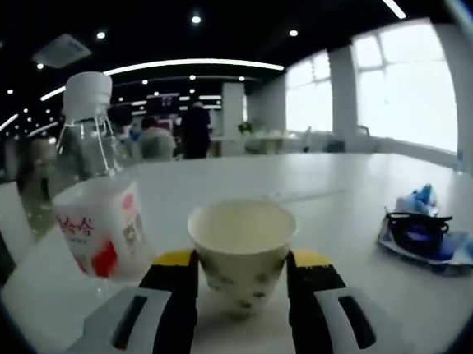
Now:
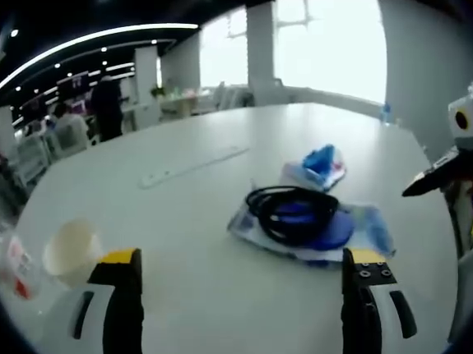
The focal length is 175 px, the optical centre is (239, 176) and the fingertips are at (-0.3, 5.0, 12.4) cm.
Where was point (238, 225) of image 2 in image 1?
[382, 238]
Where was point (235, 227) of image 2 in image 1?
[380, 239]
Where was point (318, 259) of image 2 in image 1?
[441, 264]
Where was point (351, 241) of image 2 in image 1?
[455, 254]
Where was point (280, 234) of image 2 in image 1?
[412, 246]
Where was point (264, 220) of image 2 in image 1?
[399, 236]
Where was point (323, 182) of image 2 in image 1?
[428, 214]
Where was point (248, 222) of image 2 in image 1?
[388, 236]
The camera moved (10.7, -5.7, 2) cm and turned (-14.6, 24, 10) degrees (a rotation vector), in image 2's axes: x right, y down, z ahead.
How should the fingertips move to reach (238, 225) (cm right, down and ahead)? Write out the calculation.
Same point in image 1: (382, 238)
Lens distortion: too large to triangulate
Estimated depth ~ 20.5 cm
Right of the camera ~ -0.2 cm
Down from the camera ~ 5.9 cm
Offset = (right, down, depth) - fingertips = (-0.2, 5.9, 20.5) - (-0.3, 5.0, 12.4) = (0.1, 0.9, 8.1) cm
Is that point where the fingertips would close? no
